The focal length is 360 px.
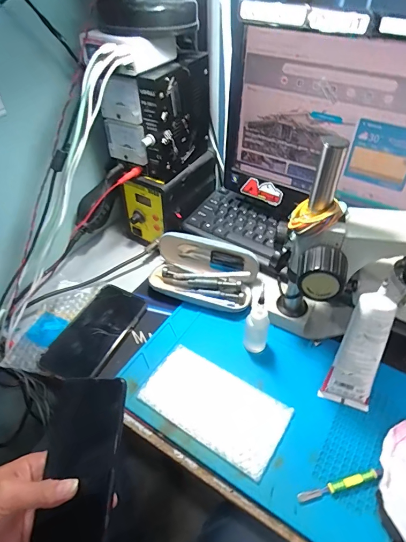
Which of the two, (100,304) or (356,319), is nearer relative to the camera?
(356,319)

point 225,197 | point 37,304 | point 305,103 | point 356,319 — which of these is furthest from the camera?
point 225,197

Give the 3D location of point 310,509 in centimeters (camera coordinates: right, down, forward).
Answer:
(10.9, 24.1, 36.0)

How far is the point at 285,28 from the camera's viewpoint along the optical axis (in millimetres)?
426

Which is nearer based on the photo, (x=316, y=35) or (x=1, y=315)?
(x=316, y=35)

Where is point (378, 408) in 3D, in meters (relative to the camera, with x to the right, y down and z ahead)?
(0.211, 0.164, 0.427)

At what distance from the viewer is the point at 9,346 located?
19.17 inches

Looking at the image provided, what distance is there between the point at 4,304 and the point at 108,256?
0.188 meters

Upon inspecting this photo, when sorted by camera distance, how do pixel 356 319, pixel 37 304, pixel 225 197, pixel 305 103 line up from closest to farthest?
pixel 356 319 < pixel 305 103 < pixel 37 304 < pixel 225 197

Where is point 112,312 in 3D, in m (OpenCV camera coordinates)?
(-0.133, 0.060, 0.522)

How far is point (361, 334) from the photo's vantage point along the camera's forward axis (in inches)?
15.33

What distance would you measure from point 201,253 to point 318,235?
10.00 inches

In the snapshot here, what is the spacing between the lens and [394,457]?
38.1 centimetres

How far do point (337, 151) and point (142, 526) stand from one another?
1.003 metres

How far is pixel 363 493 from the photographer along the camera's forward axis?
36.8 centimetres

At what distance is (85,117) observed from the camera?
42.7 centimetres

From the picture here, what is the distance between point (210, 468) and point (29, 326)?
311mm

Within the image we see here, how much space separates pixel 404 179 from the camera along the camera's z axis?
44.3 cm

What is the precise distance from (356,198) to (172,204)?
27.3 centimetres

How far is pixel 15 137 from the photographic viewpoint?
17.60 inches

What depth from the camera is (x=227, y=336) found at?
510 mm

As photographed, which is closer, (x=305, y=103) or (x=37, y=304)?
(x=305, y=103)

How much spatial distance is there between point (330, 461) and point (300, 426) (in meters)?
0.045
